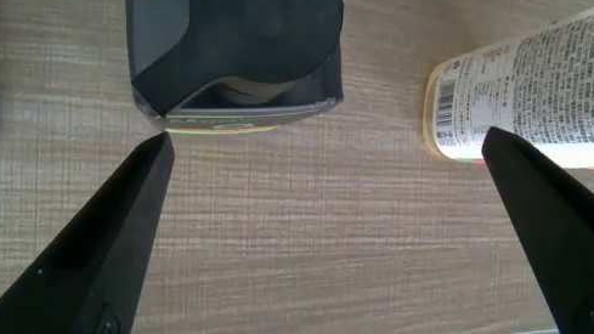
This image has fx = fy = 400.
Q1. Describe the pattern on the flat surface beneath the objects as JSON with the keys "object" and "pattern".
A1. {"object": "flat surface", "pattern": "fine wood-like grain lines"}

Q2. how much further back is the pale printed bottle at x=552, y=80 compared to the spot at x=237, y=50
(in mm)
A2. about 77 mm

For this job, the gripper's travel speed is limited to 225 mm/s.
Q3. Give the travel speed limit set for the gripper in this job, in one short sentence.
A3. The gripper's travel speed limit is 225 mm/s.

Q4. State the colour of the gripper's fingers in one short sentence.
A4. The gripper's fingers are black.

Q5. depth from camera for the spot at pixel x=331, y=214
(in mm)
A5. about 225 mm

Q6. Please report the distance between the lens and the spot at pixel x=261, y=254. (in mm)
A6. about 215 mm

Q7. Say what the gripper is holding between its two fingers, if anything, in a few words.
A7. Nothing

